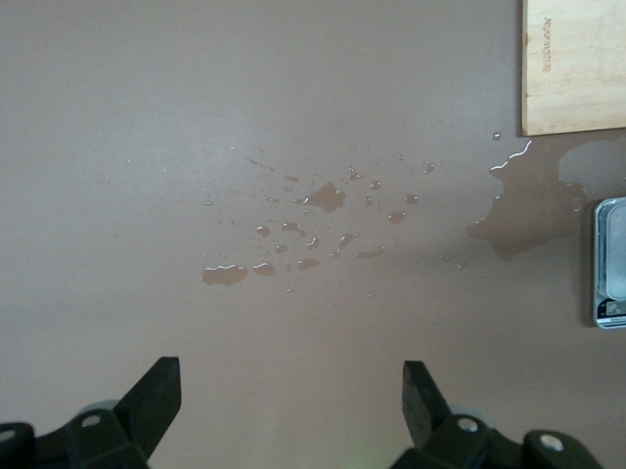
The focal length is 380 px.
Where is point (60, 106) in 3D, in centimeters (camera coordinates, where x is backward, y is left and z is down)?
(-55.5, 37.8, -19.5)

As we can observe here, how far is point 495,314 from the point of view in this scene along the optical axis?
0.604m

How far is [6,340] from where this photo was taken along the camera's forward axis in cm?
62.4

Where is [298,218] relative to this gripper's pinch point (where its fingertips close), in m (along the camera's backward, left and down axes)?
(-0.416, 0.016, -0.093)

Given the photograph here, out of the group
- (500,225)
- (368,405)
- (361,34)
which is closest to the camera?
(361,34)

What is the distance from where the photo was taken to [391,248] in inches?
23.11

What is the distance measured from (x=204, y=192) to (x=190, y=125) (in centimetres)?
10.1

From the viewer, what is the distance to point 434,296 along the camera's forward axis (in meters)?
0.600

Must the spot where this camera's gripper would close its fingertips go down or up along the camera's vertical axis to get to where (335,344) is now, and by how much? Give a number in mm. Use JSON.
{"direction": "down", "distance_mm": 110}

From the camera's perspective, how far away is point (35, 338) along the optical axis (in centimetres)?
62.3

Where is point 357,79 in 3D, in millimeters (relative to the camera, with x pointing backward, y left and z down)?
(-543, -59, -229)

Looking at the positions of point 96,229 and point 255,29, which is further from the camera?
point 96,229

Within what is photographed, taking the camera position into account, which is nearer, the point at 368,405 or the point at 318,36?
the point at 318,36

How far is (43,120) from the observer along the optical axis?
0.559 m

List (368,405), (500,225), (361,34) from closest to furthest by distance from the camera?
(361,34) → (500,225) → (368,405)

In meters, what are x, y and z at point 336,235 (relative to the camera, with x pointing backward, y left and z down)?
(-0.585, -0.032, -0.004)

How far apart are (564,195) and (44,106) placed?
0.788 meters

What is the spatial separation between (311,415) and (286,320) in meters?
0.176

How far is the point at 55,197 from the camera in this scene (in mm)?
580

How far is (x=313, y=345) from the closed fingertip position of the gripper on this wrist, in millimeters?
468

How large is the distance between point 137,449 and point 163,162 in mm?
540

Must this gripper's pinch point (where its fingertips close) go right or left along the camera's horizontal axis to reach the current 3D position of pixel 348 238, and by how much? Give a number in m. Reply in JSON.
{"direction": "right", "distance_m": 0.061}

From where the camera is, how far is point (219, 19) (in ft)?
1.741

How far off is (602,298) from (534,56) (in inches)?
14.69

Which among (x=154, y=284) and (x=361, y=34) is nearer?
(x=361, y=34)

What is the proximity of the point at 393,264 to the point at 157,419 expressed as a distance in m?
0.494

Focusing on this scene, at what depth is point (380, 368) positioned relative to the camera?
0.624 metres
